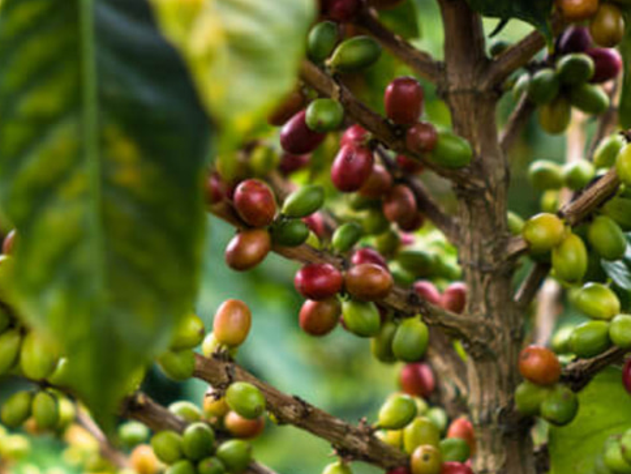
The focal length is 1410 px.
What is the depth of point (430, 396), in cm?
53.1
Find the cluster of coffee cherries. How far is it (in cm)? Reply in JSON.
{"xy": [426, 457], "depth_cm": 43.8}
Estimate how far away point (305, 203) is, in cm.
40.5
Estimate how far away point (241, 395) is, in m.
0.406
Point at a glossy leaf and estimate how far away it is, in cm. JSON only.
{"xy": [93, 159], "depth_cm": 28.7}
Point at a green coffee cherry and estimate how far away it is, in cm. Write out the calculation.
Pixel: (355, 55)
Edge pixels: (330, 65), (380, 45)
Span in the image = √((380 − 330)² + (65 − 45)²) = 54 px
Physical span ≈ 1.6 cm
Distance from the camera = focal length × physical span / span in the image = 1410 × 1.6 / 54 = 41.8 cm
